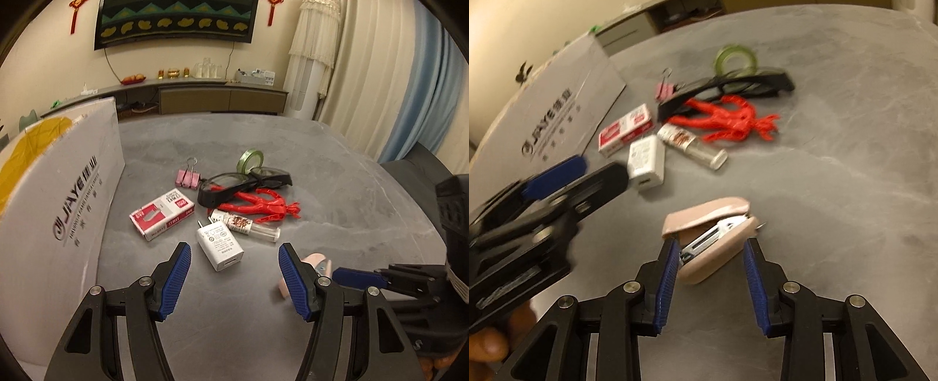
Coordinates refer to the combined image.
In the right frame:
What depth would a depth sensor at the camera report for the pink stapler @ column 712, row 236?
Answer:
~13 centimetres
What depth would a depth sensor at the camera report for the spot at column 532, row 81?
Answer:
~19 centimetres
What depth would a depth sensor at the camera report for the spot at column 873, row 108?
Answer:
~16 centimetres
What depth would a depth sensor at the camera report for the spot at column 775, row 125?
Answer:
~18 centimetres
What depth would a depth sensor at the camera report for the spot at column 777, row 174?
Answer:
~16 centimetres
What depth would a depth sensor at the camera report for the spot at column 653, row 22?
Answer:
~118 centimetres
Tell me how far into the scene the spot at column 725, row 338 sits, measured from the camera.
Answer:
~12 centimetres
